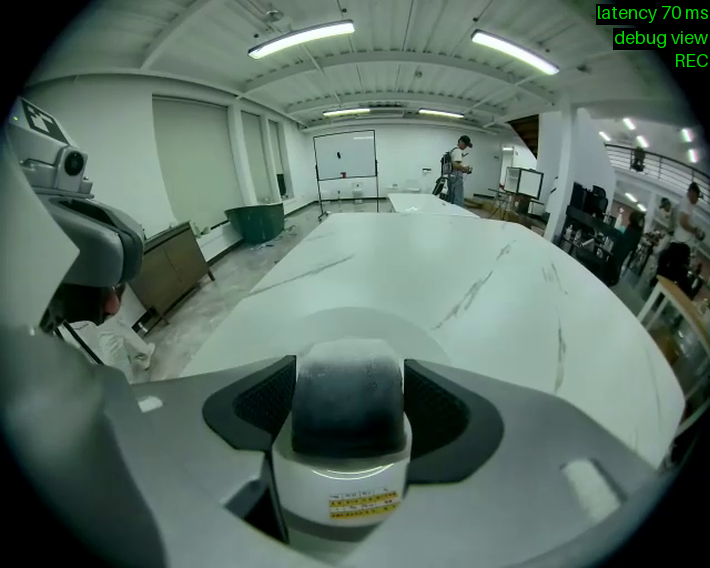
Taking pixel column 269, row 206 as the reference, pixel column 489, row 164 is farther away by 130 centimetres.
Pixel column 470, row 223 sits 44 centimetres from the camera.
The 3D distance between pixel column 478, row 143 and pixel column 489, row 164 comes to 76 centimetres.
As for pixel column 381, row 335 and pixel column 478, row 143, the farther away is pixel column 478, row 143.
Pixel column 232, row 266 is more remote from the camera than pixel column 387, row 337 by 195 centimetres.
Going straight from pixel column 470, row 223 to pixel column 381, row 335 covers 50 centimetres.
